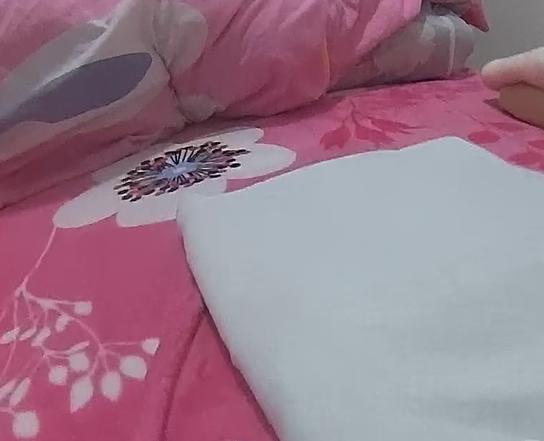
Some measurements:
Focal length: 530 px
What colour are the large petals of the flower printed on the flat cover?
The large petals are white.

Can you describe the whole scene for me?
A plain, pale piece of fabric lies flat on a bright pink cover printed with flowers and leaves. Behind it is a bunched-up pink quilt with grey and pale patterns. Part of a hand or foot shows at the upper right edge.

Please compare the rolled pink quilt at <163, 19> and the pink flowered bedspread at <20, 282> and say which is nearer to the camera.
The pink flowered bedspread.

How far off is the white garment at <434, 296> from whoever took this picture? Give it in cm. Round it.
21cm.

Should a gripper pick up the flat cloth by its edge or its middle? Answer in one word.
Edge

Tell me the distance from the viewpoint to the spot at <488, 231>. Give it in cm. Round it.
25cm.

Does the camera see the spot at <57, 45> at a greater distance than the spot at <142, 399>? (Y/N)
Y.

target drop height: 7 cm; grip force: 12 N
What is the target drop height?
The target drop height is 7 cm.

